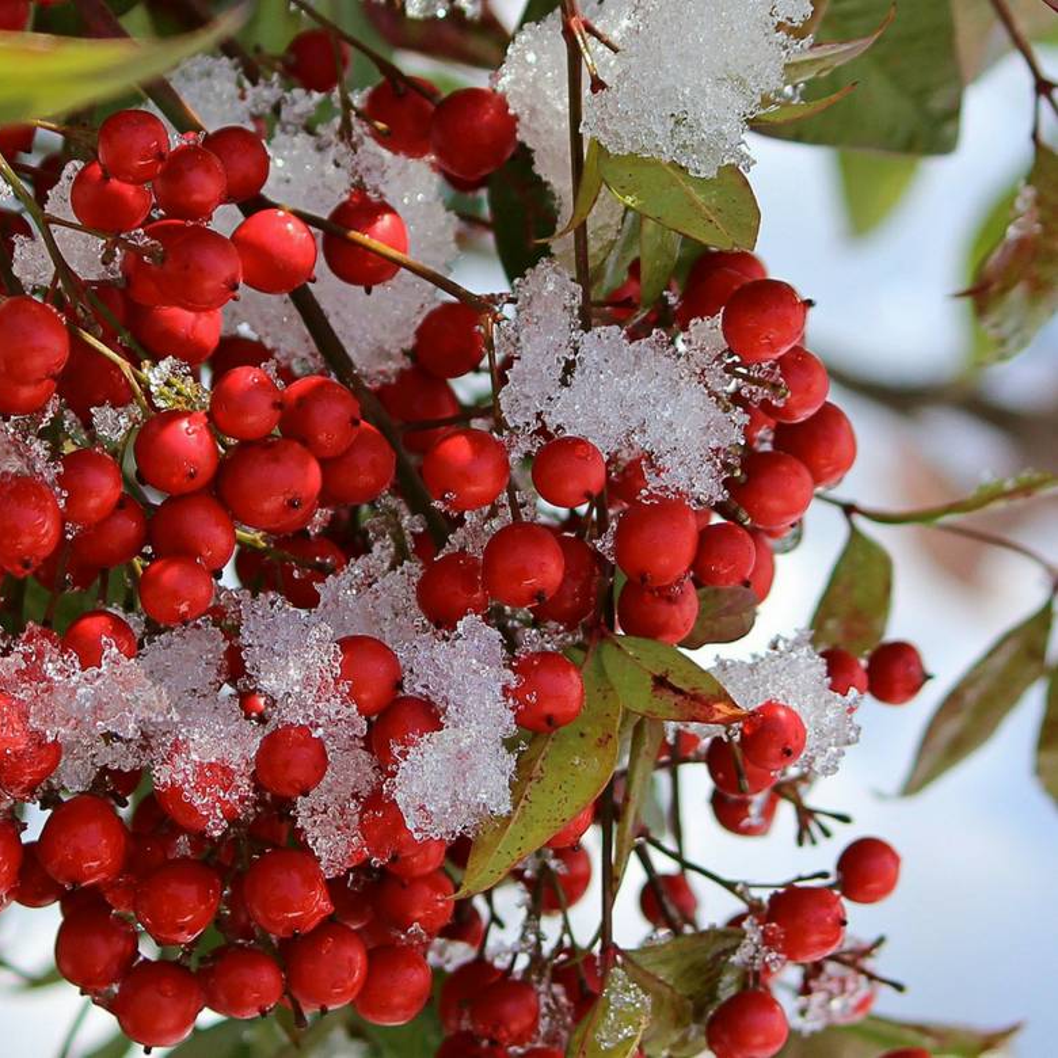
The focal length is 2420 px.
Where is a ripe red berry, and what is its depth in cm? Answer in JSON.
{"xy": [270, 483], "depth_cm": 19.0}
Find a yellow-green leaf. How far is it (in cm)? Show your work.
Position in the image: (550, 781)
Edges: (469, 893), (613, 689)
Size in pixels = sqrt((613 - 469)**2 + (893 - 689)**2) = 250 px
Physical size ~ 2.0 cm
Distance = focal length * physical size / size in pixels = 2420 * 2.0 / 250 = 19.4 cm
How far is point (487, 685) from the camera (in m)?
0.194
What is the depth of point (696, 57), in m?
0.198
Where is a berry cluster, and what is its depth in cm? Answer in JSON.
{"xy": [262, 566], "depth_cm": 21.3}
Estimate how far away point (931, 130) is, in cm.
26.1
